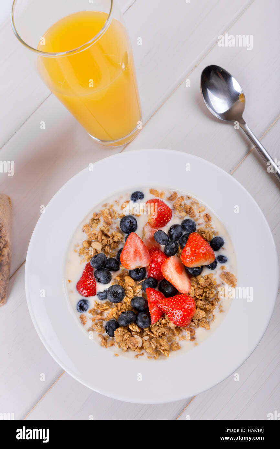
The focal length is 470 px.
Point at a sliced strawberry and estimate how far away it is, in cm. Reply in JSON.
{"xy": [176, 274], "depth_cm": 40.5}
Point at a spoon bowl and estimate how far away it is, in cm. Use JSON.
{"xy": [222, 94], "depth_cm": 45.2}
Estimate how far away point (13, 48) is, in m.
0.483
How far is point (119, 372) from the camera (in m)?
0.410
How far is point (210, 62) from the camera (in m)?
0.470
